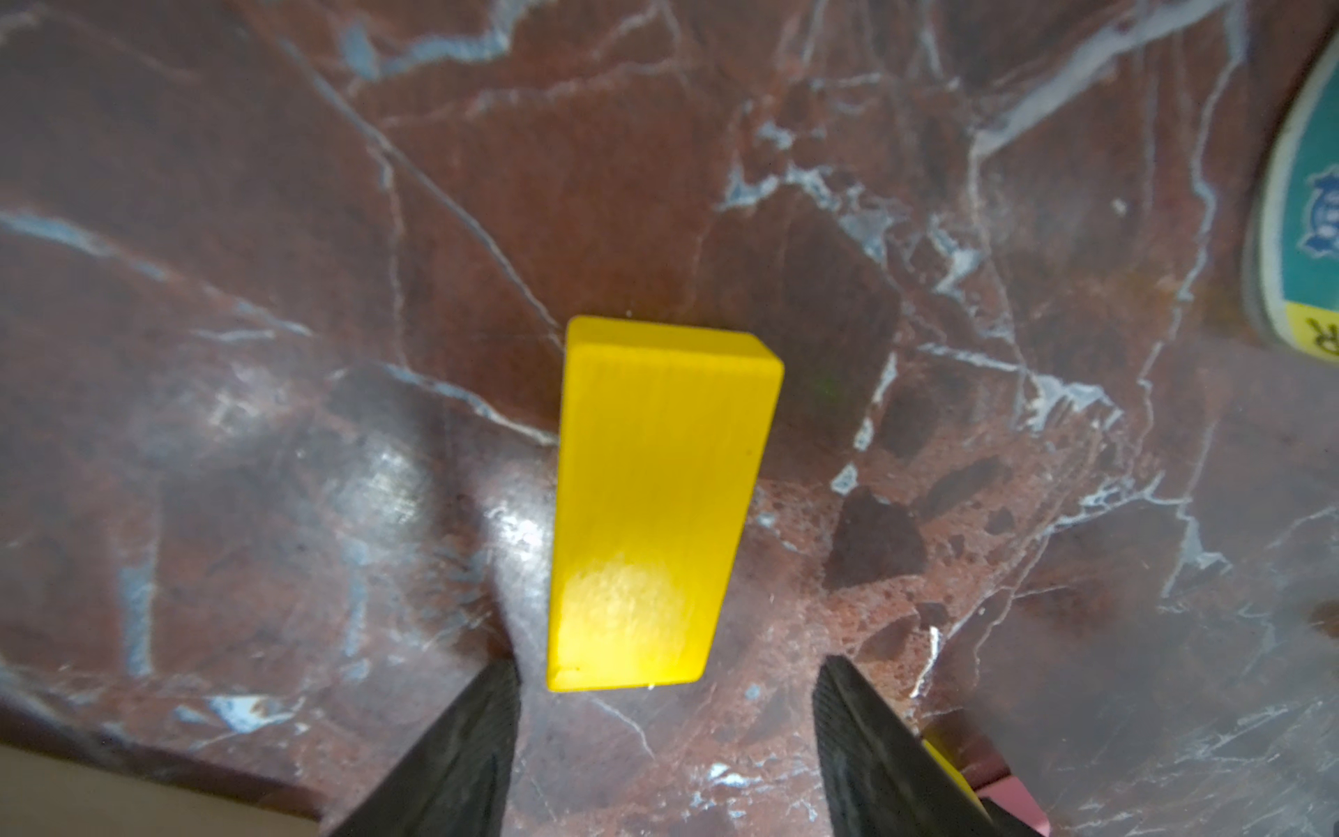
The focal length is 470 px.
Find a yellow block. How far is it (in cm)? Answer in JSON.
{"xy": [667, 390], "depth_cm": 6.1}
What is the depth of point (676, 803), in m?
0.132
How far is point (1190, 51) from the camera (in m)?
0.071
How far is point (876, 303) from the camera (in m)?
0.078
